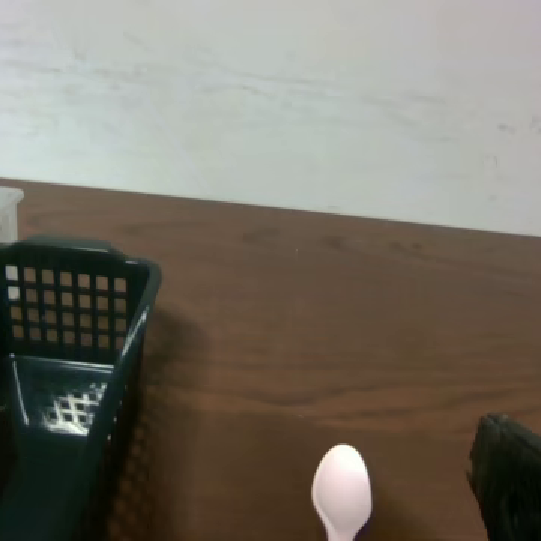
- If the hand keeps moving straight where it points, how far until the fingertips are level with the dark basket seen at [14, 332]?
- 22.4 cm forward.
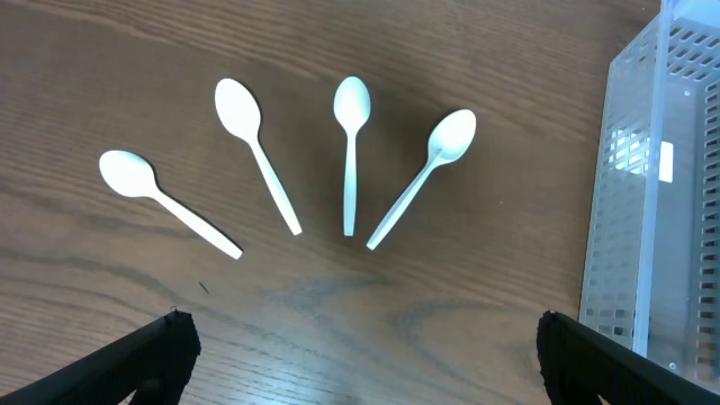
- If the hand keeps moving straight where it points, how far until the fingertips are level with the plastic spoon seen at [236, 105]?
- 28.9 cm forward.
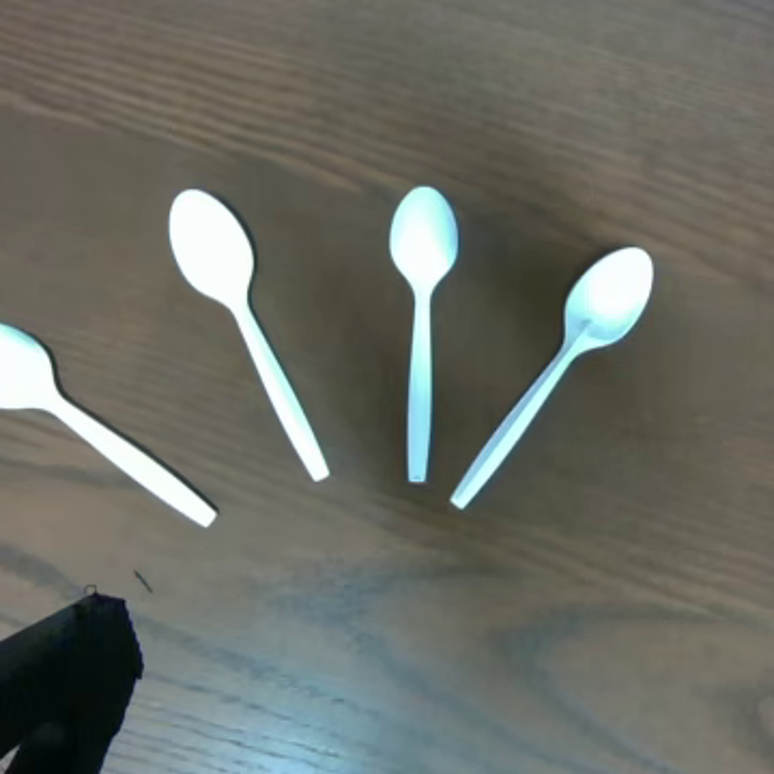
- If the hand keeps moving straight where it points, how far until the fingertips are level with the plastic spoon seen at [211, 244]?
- 28.9 cm forward.
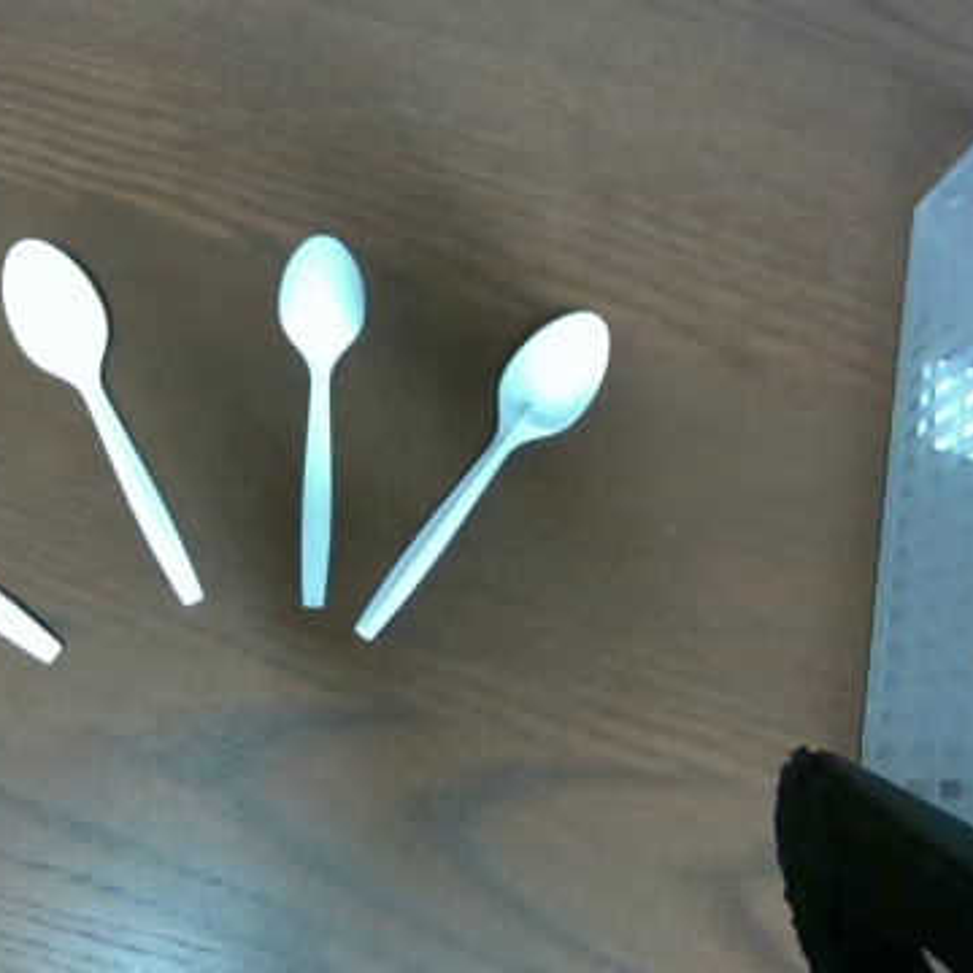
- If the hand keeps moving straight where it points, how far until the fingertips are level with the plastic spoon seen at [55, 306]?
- 29.0 cm forward.
